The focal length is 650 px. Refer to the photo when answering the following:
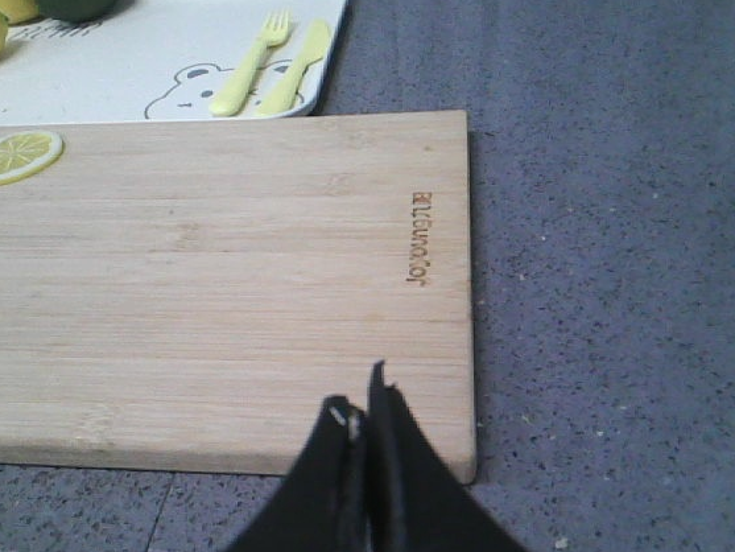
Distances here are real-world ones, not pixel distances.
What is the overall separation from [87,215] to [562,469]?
271 mm

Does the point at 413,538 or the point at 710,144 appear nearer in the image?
the point at 413,538

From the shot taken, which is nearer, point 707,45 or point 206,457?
point 206,457

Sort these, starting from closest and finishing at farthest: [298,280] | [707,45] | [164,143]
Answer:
[298,280] < [164,143] < [707,45]

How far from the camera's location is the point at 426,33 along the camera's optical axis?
0.528 metres

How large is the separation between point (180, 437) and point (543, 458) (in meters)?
0.134

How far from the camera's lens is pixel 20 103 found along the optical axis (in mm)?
492

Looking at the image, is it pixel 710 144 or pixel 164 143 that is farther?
pixel 164 143

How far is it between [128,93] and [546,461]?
0.408 m

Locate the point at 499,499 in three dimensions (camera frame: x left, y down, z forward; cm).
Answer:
(-4.6, 7.8, 23.2)

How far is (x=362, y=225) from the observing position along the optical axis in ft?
1.067

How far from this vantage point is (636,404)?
0.255 m

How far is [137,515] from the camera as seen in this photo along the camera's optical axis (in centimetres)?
23.9

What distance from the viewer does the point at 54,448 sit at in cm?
24.9

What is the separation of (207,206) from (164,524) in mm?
171

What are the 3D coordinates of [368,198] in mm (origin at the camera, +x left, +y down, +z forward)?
(-1, -41, 340)

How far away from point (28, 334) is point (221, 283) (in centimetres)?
8.7

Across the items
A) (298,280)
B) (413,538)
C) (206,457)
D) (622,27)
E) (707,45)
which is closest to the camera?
(413,538)

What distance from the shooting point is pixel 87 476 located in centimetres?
25.3

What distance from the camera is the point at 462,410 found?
9.49 inches

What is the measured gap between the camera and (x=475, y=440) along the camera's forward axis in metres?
0.236

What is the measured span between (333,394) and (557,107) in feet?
0.880

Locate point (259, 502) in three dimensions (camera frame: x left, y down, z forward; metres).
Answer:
(0.040, 0.082, 0.239)
